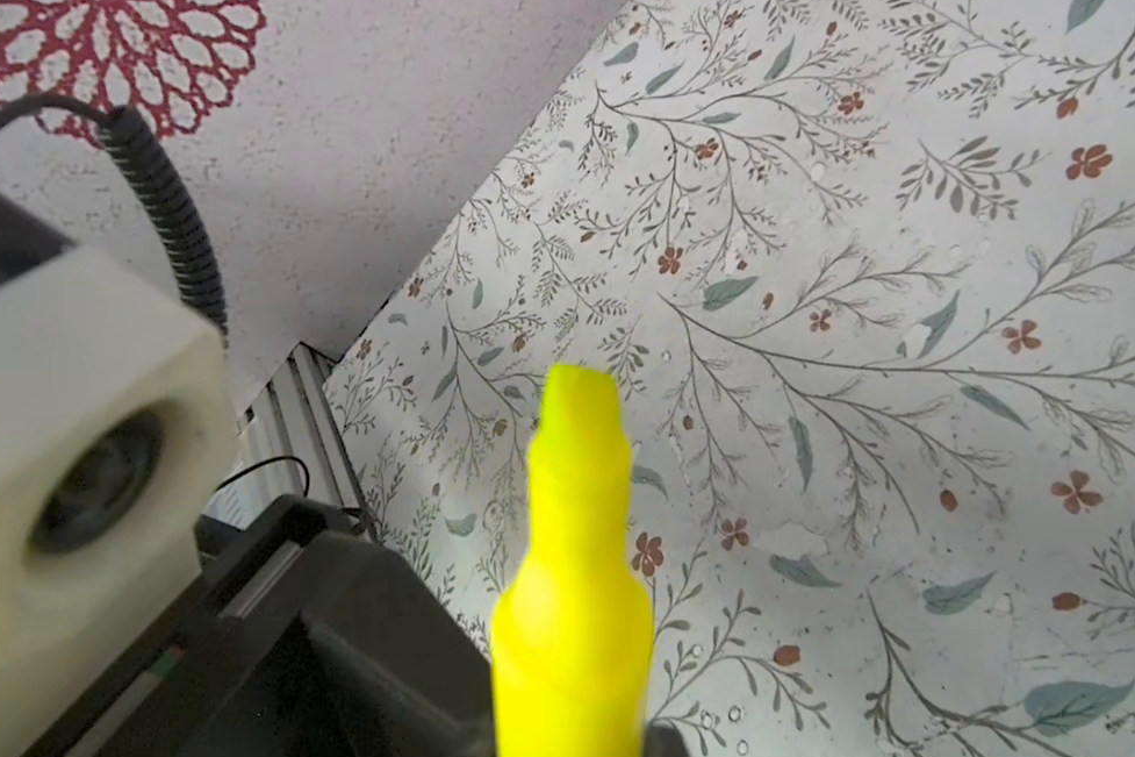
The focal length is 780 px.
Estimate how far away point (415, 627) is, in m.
0.14
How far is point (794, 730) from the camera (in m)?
0.29
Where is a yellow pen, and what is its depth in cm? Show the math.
Pixel: (574, 625)
Opposite edges: (494, 704), (643, 704)
Span in the image = 643 - 494 = 149 px
Physical span: about 1.3 cm
Depth = focal length * physical span / span in the image = 780 * 1.3 / 149 = 6.8 cm
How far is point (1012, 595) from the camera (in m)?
0.27
